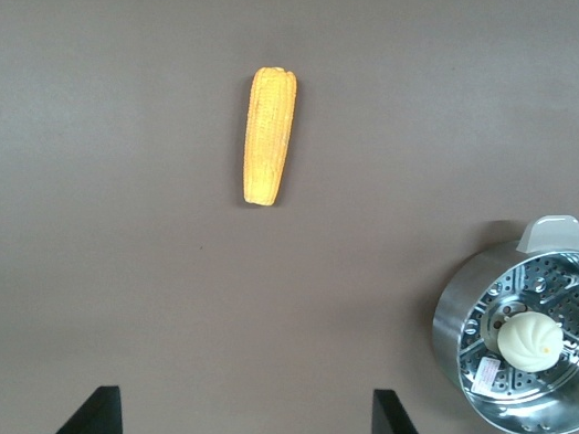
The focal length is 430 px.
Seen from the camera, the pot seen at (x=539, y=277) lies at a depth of 57.3 cm.
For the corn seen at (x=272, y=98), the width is 4.9 cm.
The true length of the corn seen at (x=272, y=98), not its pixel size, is 15.2 cm.
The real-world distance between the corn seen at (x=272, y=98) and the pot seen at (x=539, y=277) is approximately 42.7 cm.
